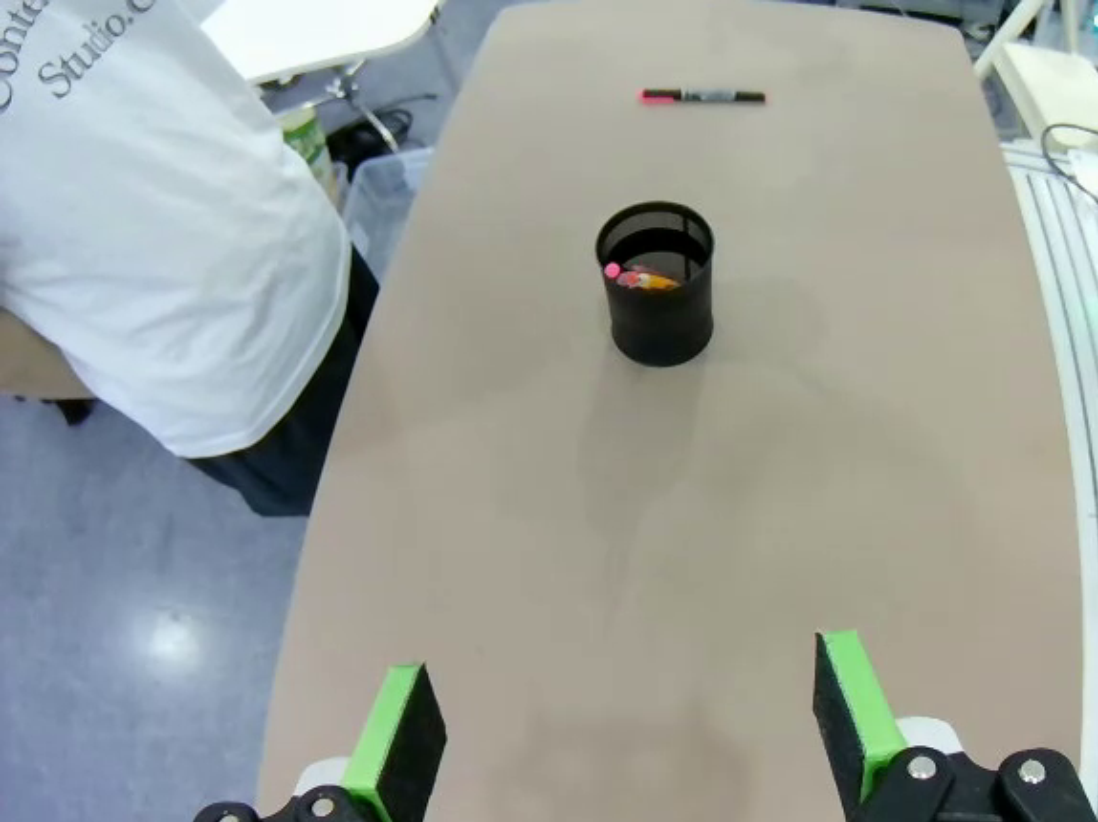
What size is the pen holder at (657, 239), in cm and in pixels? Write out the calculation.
True span ≈ 12.4 cm
Edges: (655, 203), (655, 366)
Span in the image = 366 - 203 = 163 px
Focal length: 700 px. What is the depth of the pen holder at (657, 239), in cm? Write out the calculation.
Depth = focal length * true span / span in the image = 700 * 12.4 / 163 = 53.3 cm
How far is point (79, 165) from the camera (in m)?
0.374
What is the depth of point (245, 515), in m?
1.594
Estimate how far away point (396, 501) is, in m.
0.520
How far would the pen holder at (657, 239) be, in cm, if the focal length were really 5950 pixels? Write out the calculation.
Depth = focal length * true span / span in the image = 5950 * 12.4 / 163 = 452.6 cm
